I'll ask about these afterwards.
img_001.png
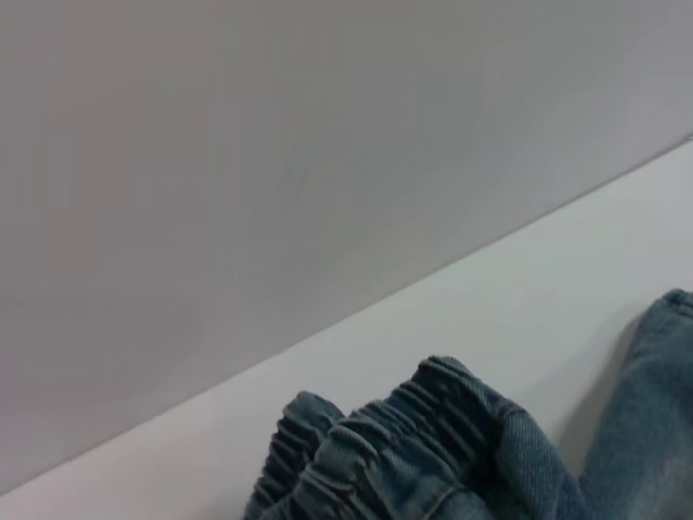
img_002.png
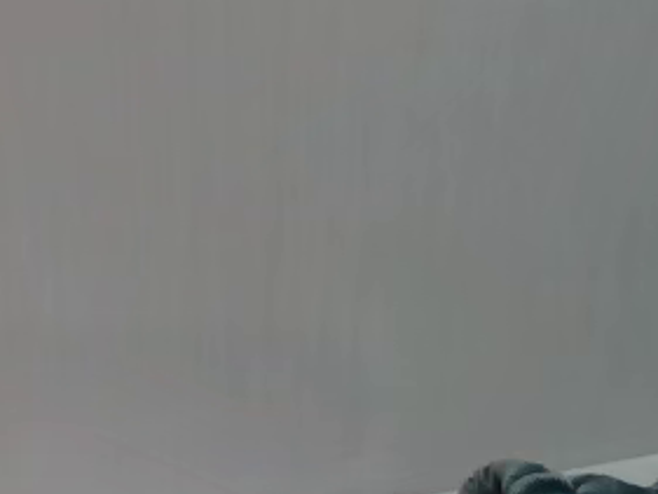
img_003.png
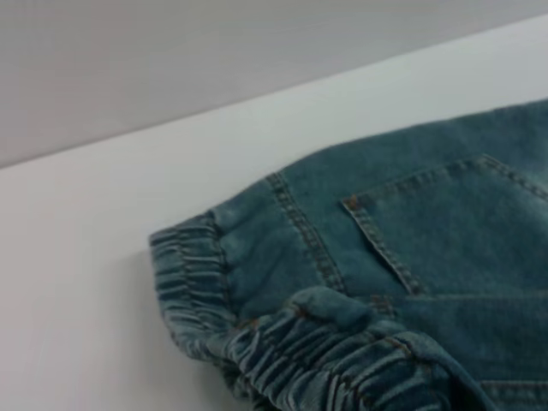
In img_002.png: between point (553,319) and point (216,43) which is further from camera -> point (553,319)
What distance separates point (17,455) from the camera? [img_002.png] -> around 29.7 centimetres
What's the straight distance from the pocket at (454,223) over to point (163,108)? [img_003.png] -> around 22.6 centimetres
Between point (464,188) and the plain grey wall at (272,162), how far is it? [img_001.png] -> around 14.7 centimetres
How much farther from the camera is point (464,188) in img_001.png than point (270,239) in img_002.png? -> 11.5 centimetres
